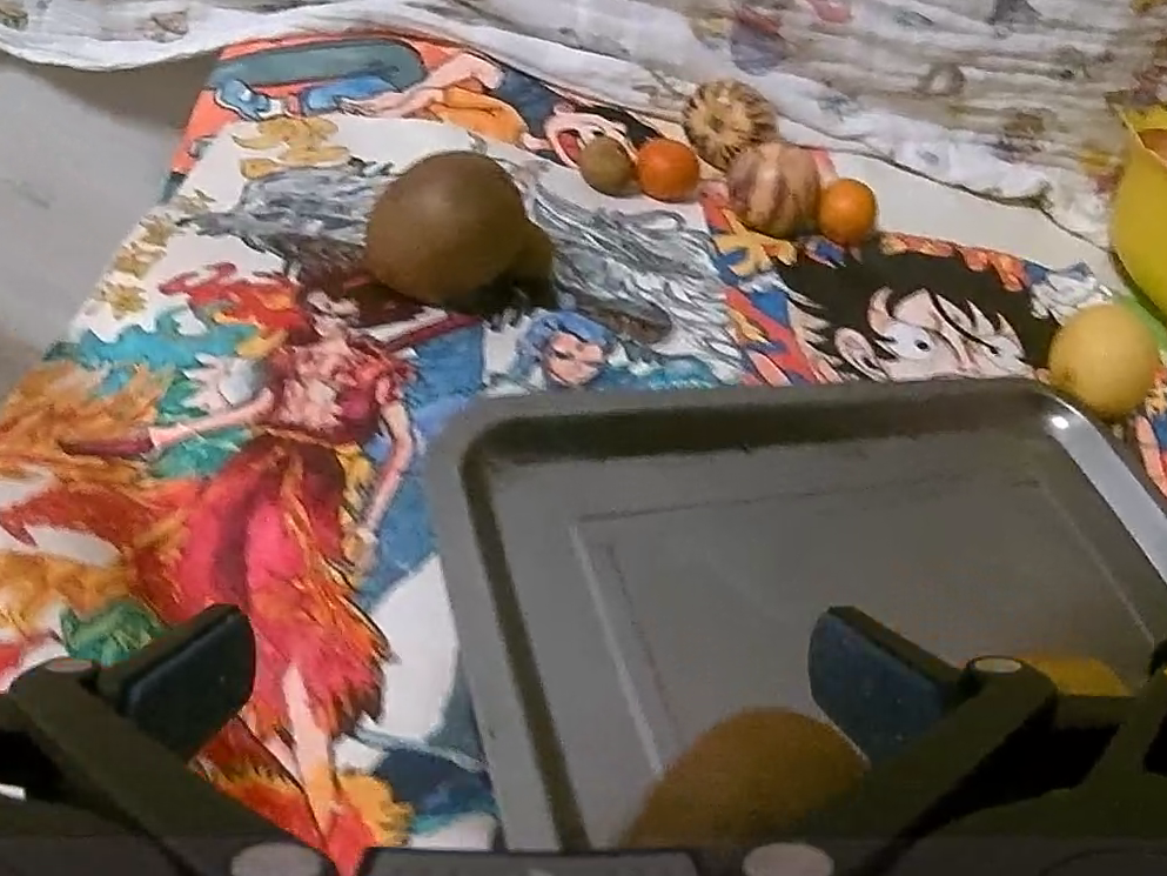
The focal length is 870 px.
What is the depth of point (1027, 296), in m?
0.438
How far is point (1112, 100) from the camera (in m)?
0.494
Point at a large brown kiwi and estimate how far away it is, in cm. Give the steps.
Pixel: (449, 225)
Edges: (373, 275), (513, 184)
Apparent size = sqrt((513 - 373)^2 + (275 - 184)^2) = 167 px
Actual size: about 6.4 cm
Depth = focal length * actual size / apparent size = 870 * 6.4 / 167 = 33.3 cm
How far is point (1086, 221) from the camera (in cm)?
52.6
